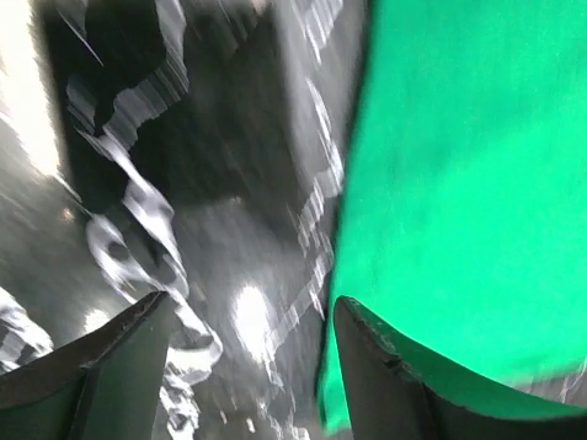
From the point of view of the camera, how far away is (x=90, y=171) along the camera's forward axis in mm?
131

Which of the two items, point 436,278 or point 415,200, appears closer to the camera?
point 415,200

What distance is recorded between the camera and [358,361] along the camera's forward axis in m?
0.120

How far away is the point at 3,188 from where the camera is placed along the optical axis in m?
0.127

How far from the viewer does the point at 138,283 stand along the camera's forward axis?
6.10 inches

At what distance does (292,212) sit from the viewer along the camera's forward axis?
0.157 meters

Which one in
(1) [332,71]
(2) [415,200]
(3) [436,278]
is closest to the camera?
(1) [332,71]

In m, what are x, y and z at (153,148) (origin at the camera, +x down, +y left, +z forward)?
(-0.020, 0.039, 0.133)

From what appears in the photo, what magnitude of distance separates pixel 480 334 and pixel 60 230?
0.577 feet

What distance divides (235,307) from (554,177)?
12.2cm

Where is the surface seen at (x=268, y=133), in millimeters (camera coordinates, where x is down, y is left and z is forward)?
(-25, 7, 141)

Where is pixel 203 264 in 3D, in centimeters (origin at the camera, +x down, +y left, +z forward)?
(1.5, 3.0, 15.8)

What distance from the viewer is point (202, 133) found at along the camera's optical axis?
135 millimetres

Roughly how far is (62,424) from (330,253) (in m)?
0.115

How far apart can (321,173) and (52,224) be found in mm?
83

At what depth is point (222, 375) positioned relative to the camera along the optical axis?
0.188 metres

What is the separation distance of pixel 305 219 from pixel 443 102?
0.180 feet

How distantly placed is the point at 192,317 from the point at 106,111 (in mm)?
79

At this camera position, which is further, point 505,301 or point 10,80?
point 505,301

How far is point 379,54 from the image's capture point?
0.136 metres

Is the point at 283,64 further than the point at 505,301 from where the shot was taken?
No

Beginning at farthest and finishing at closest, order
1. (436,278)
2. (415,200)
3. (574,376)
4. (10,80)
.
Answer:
(574,376) → (436,278) → (415,200) → (10,80)

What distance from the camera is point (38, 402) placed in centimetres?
6.1
